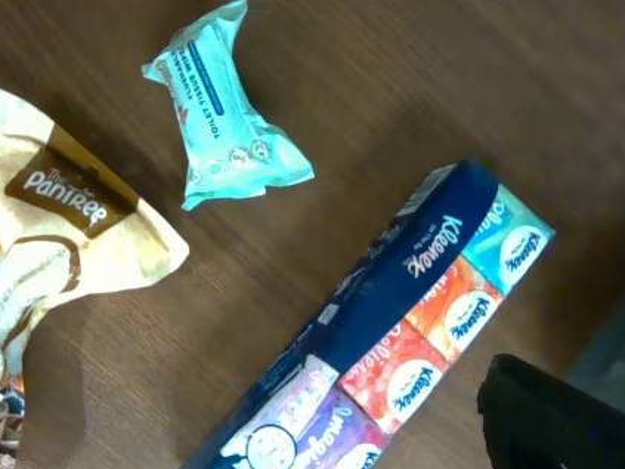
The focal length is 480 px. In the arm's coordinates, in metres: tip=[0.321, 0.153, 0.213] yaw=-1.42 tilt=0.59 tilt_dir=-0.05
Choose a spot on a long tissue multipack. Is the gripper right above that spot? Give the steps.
Long tissue multipack: pixel (398, 346)
Going straight down, the gripper lands at: (203, 305)
Error right in the picture ~ 0.108 m
Error up in the picture ~ -0.019 m
Picture right, in the arm's axes = (cos(yaw), sin(yaw)) = (cos(-1.42), sin(-1.42)) = (0.150, -0.989)
Picture up, in the arm's axes = (-sin(yaw), cos(yaw)) = (0.989, 0.150)
Move = error right * picture right + error up * picture up = 0.108 * (0.150, -0.989) + (-0.019) * (0.989, 0.150) = (-0.003, -0.110) m
Goal = tip + move = (0.321, 0.153) + (-0.003, -0.110) = (0.318, 0.043) m
Length of the move = sqrt((-0.003)**2 + (-0.110)**2) = 0.110 m
Lined up (within 0.02 m)? 0.110 >= 0.02, so no
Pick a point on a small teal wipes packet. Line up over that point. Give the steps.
Small teal wipes packet: pixel (223, 107)
Going straight down, the gripper lands at: (203, 305)
Error right in the picture ~ 0.007 m
Error up in the picture ~ 0.118 m
Picture right, in the arm's axes = (cos(yaw), sin(yaw)) = (cos(-1.42), sin(-1.42)) = (0.150, -0.989)
Picture up, in the arm's axes = (-sin(yaw), cos(yaw)) = (0.989, 0.150)
Move = error right * picture right + error up * picture up = 0.007 * (0.150, -0.989) + 0.118 * (0.989, 0.150) = (0.118, 0.011) m
Goal = tip + move = (0.321, 0.153) + (0.118, 0.011) = (0.439, 0.164) m
Length of the move = sqrt(0.118**2 + 0.011**2) = 0.119 m
Lined up before moving (within 0.02 m)? 0.119 >= 0.02, so no
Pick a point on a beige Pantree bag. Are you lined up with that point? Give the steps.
Beige Pantree bag: pixel (49, 228)
Going straight down, the gripper lands at: (203, 305)
Error right in the picture ~ -0.087 m
Error up in the picture ~ 0.046 m
Picture right, in the arm's axes = (cos(yaw), sin(yaw)) = (cos(-1.42), sin(-1.42)) = (0.150, -0.989)
Picture up, in the arm's axes = (-sin(yaw), cos(yaw)) = (0.989, 0.150)
Move = error right * picture right + error up * picture up = -0.087 * (0.150, -0.989) + 0.046 * (0.989, 0.150) = (0.032, 0.093) m
Goal = tip + move = (0.321, 0.153) + (0.032, 0.093) = (0.353, 0.246) m
Length of the move = sqrt(0.032**2 + 0.093**2) = 0.098 m
Lined up (within 0.02 m)? 0.098 >= 0.02, so no
